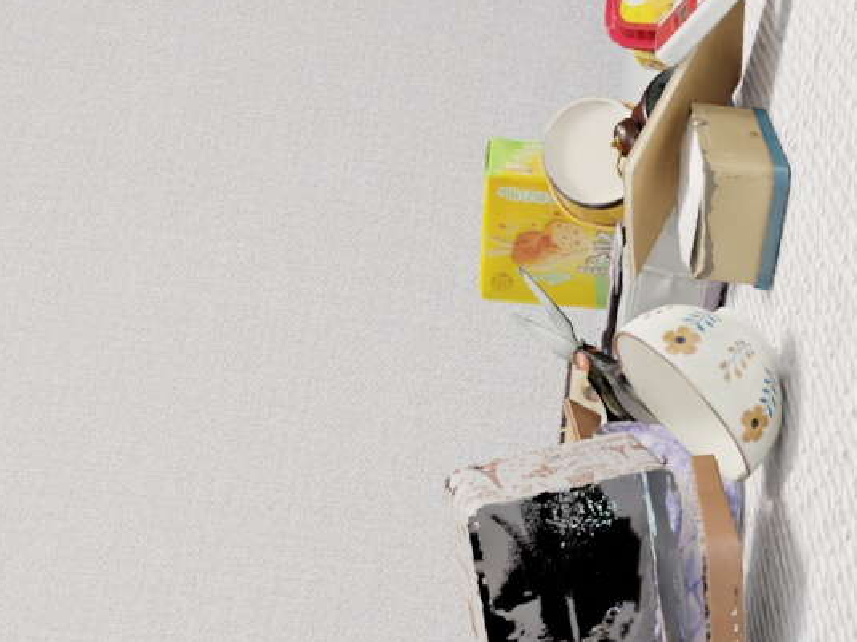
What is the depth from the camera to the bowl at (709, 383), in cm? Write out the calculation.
Opposite edges: (627, 322), (769, 454)
Physical span across the line of sight ≈ 11.3 cm
Span in pixels = √((769 − 627)² + (454 − 322)²) = 194 px
Focal length ≈ 1470 px
Distance from the camera = focal length × physical span / span in pixels = 1470 × 11.3 / 194 = 85.6 cm
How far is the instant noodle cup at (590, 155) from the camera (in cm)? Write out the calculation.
Opposite edges: (589, 98), (582, 222)
Physical span across the line of sight ≈ 10.9 cm
Span in pixels = √((589 − 582)² + (222 − 98)²) = 124 px
Distance from the camera = focal length × physical span / span in pixels = 1470 × 10.9 / 124 = 129.2 cm
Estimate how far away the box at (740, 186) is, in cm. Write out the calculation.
Opposite edges: (742, 107), (725, 283)
Physical span across the line of sight ≈ 11.9 cm
Span in pixels = √((742 − 725)² + (283 − 107)²) = 177 px
Distance from the camera = focal length × physical span / span in pixels = 1470 × 11.9 / 177 = 98.8 cm
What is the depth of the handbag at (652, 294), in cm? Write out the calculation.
Opposite edges: (677, 214), (648, 421)
Physical span across the line of sight ≈ 17.8 cm
Span in pixels = √((677 − 648)² + (421 − 214)²) = 209 px
Distance from the camera = focal length × physical span / span in pixels = 1470 × 17.8 / 209 = 125.2 cm
